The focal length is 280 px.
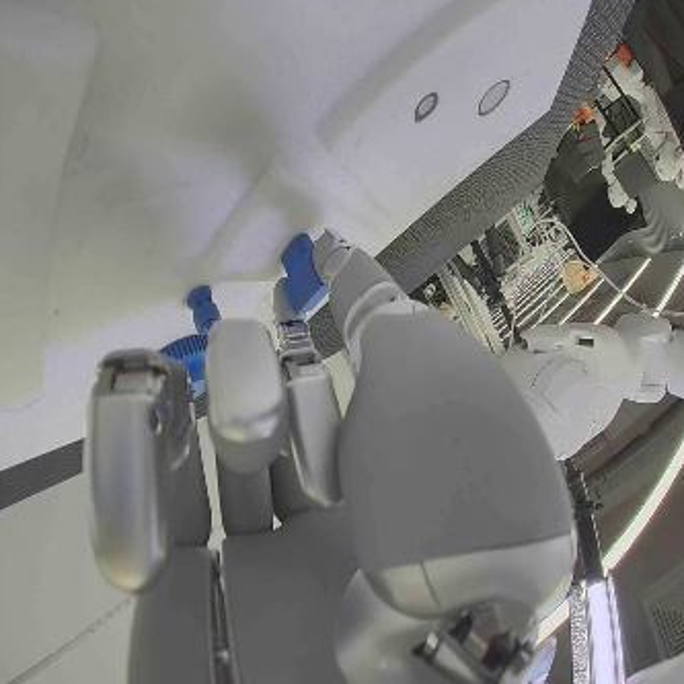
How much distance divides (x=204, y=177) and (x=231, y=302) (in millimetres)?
89

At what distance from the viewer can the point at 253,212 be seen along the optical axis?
10.8 cm

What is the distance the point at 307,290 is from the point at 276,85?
76 millimetres

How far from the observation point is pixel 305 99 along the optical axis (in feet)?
0.249

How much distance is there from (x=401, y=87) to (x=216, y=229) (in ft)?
0.273

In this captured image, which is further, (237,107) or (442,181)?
(442,181)

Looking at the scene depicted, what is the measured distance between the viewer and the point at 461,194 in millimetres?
256

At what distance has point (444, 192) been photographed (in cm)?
20.6

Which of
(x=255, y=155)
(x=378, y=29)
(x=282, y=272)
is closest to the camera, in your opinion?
(x=378, y=29)

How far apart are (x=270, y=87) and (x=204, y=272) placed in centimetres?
7.7

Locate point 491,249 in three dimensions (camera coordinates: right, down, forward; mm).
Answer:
(387, -194, 640)

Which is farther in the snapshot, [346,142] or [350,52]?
[346,142]

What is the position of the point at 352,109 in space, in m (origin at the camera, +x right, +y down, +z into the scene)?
(0.003, -0.067, 0.087)

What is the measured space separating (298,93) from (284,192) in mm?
39

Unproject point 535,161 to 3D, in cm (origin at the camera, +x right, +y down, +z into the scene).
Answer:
(27.5, -21.2, 30.7)

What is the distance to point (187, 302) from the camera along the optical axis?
130mm

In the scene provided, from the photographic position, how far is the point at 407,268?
389 mm

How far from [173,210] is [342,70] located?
0.217ft

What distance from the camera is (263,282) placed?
165 mm

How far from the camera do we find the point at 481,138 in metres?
0.152

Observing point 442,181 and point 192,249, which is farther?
point 442,181

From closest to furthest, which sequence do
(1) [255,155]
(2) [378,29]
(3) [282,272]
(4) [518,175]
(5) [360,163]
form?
1. (2) [378,29]
2. (1) [255,155]
3. (5) [360,163]
4. (3) [282,272]
5. (4) [518,175]

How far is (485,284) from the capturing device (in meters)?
0.691
